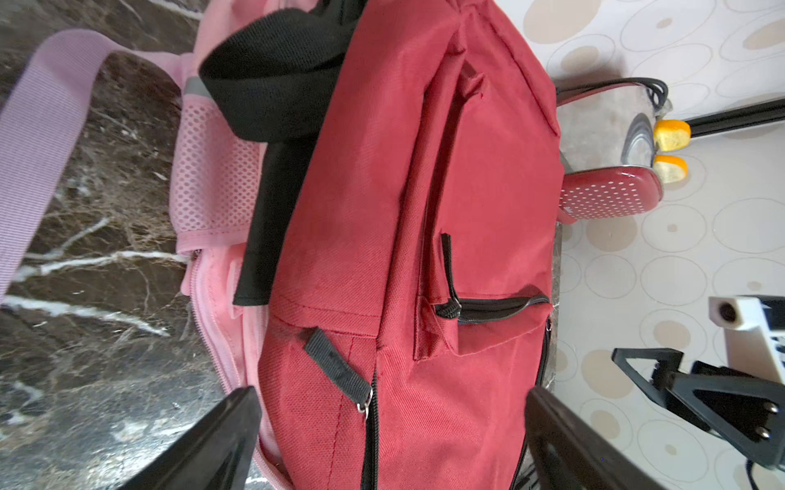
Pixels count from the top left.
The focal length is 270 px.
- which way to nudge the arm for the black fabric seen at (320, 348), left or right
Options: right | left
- left
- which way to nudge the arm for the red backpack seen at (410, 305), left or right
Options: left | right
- right
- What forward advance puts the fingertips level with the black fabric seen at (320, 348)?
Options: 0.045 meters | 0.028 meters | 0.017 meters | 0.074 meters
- 0.028 meters
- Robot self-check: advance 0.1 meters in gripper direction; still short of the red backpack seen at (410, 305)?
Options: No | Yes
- No
